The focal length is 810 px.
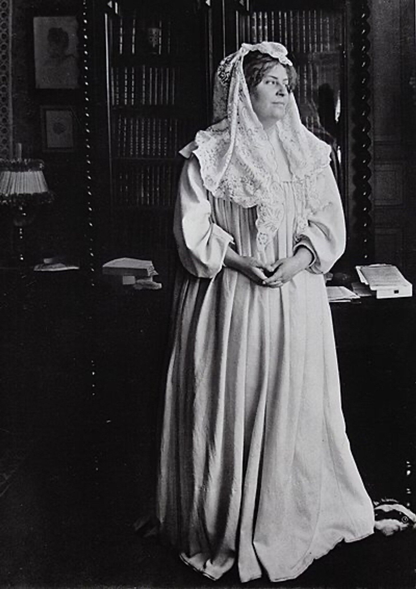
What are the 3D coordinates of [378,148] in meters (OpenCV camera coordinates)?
(0.50, -0.42, 2.35)

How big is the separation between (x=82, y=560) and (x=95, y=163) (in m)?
1.15

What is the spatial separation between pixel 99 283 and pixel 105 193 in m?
0.28

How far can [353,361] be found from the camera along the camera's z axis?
7.27ft

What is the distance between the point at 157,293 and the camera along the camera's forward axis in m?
2.26

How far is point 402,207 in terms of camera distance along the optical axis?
225 centimetres

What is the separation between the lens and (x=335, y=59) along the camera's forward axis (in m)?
2.35

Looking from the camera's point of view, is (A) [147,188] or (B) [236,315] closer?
(B) [236,315]

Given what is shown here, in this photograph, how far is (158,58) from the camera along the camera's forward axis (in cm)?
237

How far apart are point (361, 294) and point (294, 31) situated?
75 cm

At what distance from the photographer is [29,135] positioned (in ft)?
7.77

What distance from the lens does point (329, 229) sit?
207 cm

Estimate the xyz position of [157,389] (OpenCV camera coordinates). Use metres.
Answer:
(-0.14, 0.26, 2.25)

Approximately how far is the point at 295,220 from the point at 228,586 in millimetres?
949

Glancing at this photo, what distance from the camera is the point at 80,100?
242 cm

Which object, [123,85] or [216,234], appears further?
[123,85]

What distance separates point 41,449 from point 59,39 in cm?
121

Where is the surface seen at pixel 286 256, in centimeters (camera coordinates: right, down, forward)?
(20, -9, 203)

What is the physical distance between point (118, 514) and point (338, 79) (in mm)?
1399

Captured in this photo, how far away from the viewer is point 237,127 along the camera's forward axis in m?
1.97
